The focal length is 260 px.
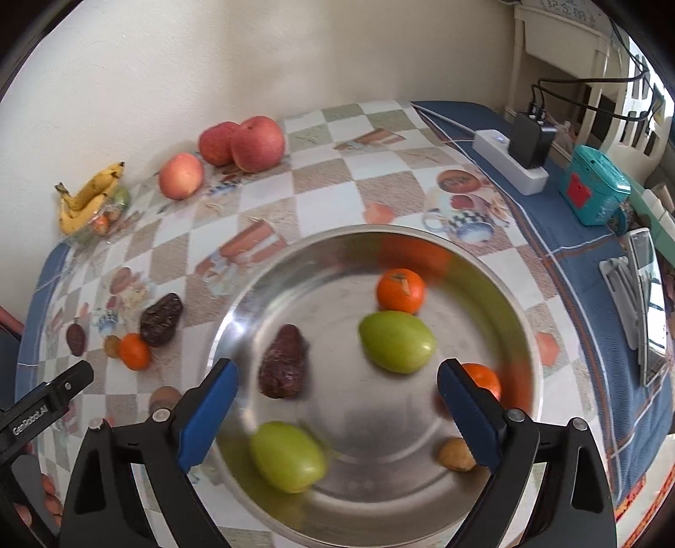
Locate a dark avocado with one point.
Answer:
(283, 368)

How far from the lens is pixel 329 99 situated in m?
0.38

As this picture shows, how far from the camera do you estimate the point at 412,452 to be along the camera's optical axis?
14.7cm

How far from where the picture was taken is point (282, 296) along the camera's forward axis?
8.14 inches

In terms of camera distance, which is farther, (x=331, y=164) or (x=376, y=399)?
(x=331, y=164)

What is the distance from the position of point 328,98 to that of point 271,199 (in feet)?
0.91

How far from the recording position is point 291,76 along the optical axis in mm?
333

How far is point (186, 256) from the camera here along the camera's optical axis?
25.9cm

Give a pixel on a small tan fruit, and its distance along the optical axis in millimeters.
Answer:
(456, 455), 125 millimeters

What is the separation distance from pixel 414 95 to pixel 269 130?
0.32 m

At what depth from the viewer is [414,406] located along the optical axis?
163mm

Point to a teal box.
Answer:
[593, 189]

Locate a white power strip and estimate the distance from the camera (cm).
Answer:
[508,162], 24.6 cm

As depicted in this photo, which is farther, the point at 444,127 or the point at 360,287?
the point at 444,127

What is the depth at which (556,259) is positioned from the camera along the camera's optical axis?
18.7 cm

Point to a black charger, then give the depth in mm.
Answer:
(529, 141), 199 mm

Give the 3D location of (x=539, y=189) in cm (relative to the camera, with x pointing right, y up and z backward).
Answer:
(26.3, 13.0, -23.9)

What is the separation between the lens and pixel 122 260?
28.5 centimetres

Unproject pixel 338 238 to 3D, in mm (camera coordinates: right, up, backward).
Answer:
(2, 41, -202)

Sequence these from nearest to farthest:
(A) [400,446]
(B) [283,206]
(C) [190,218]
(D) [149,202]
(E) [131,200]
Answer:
1. (A) [400,446]
2. (B) [283,206]
3. (C) [190,218]
4. (D) [149,202]
5. (E) [131,200]

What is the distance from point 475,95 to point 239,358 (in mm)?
629

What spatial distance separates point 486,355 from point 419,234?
10.7 centimetres
